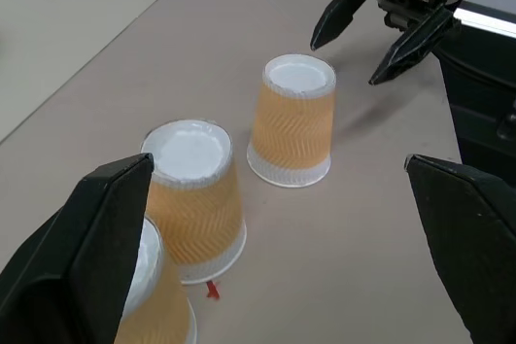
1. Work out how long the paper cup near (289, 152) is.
10.2 cm
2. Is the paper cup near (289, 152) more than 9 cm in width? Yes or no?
no
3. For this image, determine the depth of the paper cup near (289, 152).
28.9 cm
